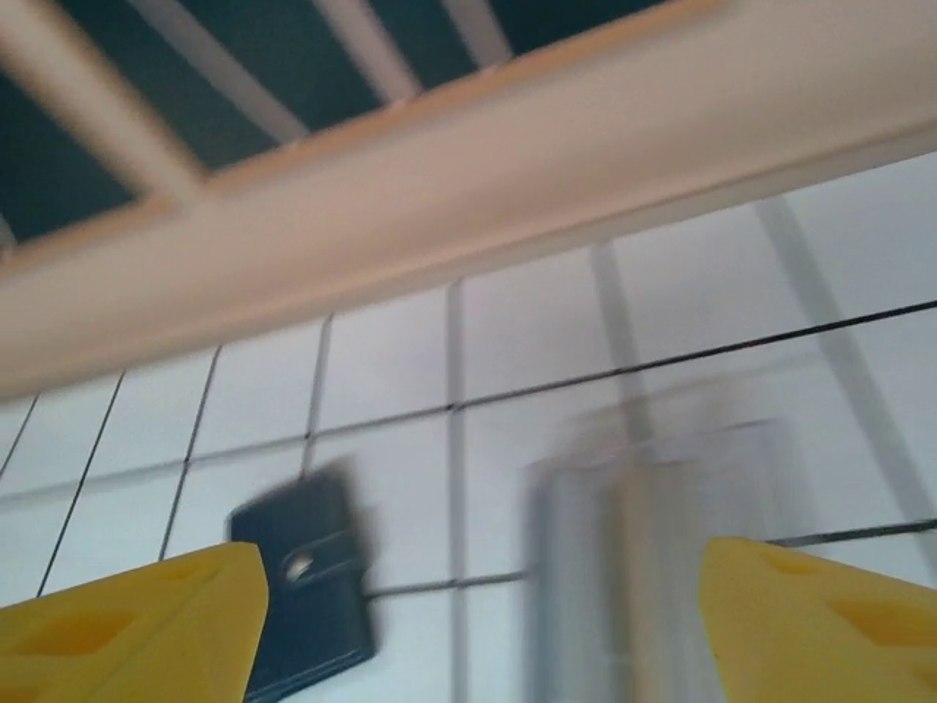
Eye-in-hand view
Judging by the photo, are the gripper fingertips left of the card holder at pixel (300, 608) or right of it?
right
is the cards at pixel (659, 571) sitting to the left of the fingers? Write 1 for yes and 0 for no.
0
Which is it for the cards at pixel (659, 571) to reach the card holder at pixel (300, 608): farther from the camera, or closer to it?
farther
